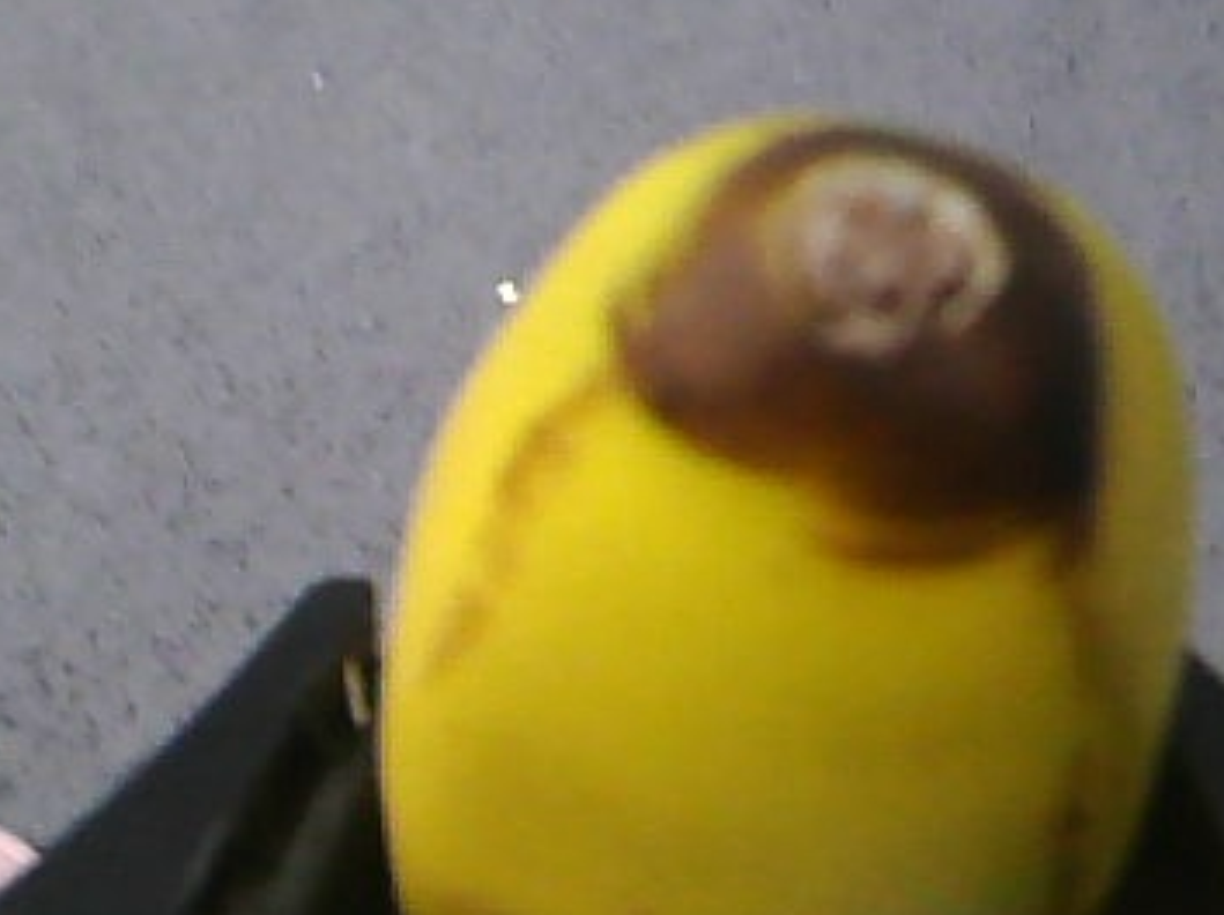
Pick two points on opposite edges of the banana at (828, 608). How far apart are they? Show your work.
Real size: about 3.6 cm
Edge pixels: (397, 608), (1187, 608)
Size in pixels = 1187 - 397 = 790 px
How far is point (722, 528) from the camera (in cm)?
6.7
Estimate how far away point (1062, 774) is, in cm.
7.4
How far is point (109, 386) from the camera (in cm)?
46.4
